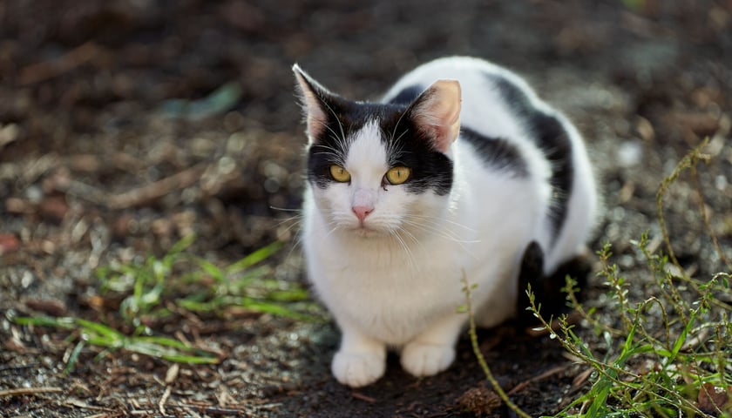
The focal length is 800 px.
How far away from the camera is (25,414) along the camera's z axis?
2633mm

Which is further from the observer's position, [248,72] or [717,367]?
[248,72]

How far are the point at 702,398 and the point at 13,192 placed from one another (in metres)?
3.42

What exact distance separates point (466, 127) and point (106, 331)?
1.58 metres

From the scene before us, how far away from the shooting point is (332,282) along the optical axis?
2.81 metres

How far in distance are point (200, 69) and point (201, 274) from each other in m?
2.18

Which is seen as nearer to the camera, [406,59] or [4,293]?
[4,293]

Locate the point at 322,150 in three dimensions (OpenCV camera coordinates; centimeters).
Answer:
(-14, -19, 264)

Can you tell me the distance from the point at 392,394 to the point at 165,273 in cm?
132

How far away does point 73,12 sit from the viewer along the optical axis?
18.8ft

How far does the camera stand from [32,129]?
4.76 meters

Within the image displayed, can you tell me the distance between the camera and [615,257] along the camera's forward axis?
3518mm

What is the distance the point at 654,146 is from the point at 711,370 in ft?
7.00

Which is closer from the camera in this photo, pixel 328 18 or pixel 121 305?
pixel 121 305

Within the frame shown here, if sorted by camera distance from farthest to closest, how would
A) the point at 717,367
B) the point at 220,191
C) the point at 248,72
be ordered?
the point at 248,72 → the point at 220,191 → the point at 717,367

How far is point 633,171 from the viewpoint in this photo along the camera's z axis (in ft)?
13.8

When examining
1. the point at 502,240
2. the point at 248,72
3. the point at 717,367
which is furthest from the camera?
the point at 248,72

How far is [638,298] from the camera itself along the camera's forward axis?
126 inches

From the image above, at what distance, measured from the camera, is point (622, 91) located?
5016 mm

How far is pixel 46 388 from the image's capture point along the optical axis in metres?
2.80

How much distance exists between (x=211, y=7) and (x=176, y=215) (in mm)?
2450

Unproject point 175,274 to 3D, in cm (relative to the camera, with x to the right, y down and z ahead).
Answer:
(-87, 30, 368)

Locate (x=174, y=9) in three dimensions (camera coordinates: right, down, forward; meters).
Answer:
(-1.40, -1.47, 5.89)
